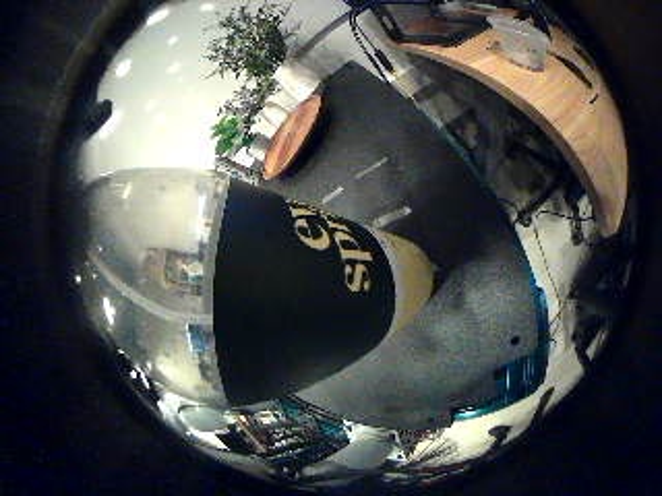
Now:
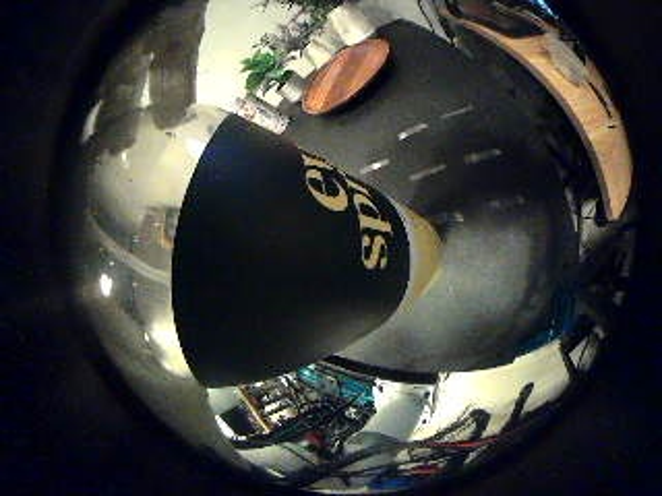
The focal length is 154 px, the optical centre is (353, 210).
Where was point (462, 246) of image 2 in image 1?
hidden
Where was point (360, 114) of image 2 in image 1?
[300, 177]
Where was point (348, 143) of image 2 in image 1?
hidden
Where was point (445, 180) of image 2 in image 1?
hidden
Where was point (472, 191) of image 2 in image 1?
hidden
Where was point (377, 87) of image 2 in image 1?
[315, 147]
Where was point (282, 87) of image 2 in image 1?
[249, 149]
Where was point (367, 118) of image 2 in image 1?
[304, 182]
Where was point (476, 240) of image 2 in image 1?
hidden
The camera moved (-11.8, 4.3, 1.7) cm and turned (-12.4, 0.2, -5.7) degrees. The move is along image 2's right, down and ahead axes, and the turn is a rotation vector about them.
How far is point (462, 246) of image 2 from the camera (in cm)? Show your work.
Match in image 1: hidden, so can't triangulate
Depth by eye: about 15.3 cm
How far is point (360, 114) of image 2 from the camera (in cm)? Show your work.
Match in image 1: (300, 177)
Lens distortion: too large to triangulate
Depth by eye: about 27.8 cm
